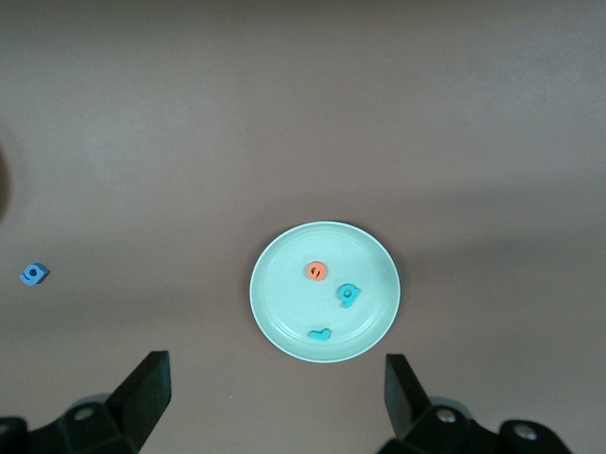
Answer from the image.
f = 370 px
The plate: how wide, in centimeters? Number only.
19.8
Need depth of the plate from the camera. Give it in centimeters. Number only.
51.2
